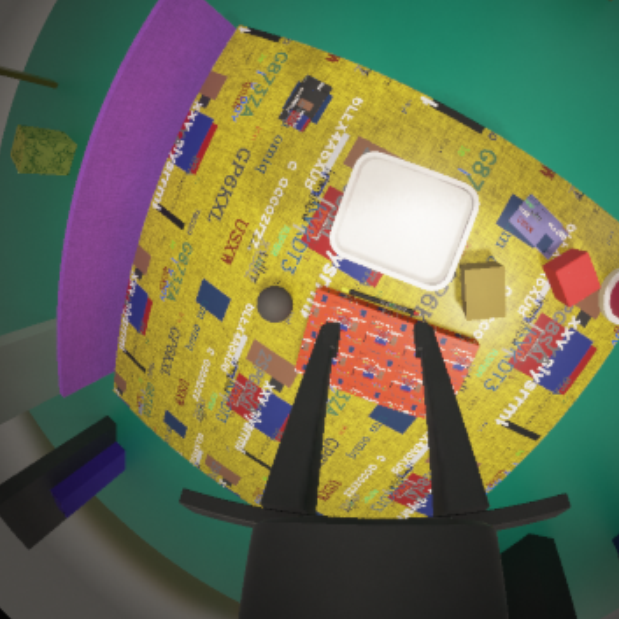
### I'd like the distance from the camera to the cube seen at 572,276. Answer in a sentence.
The cube seen at 572,276 appears at a camera distance of 12.2 inches.

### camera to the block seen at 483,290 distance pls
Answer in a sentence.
The block seen at 483,290 lies at roughly 14.1 inches from the camera.

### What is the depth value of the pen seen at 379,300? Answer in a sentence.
The camera sees the pen seen at 379,300 at a depth of 18.0 inches.

